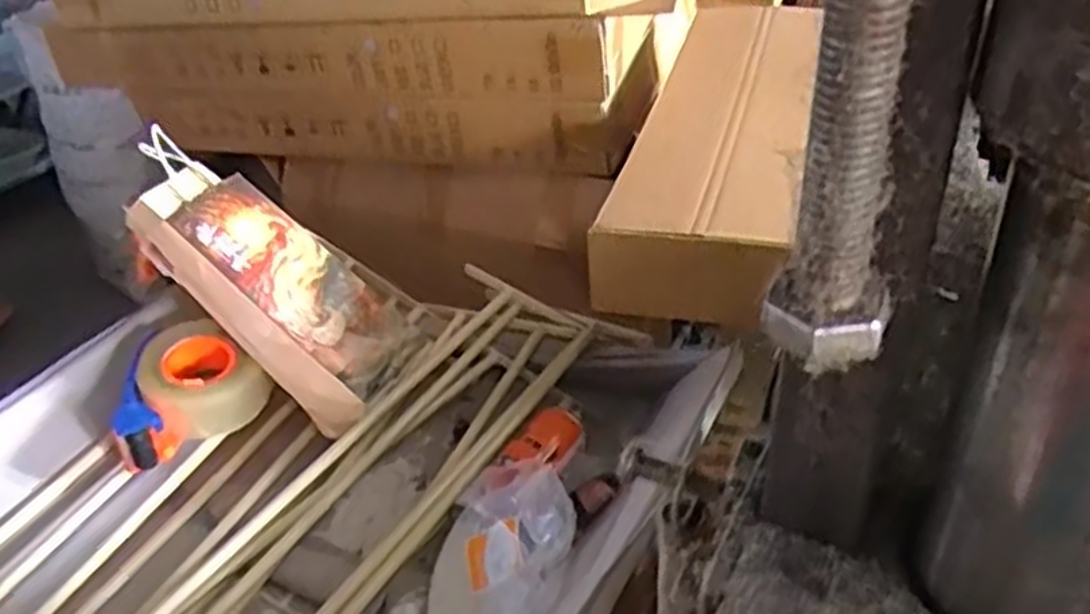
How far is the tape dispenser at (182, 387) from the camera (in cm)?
98.6
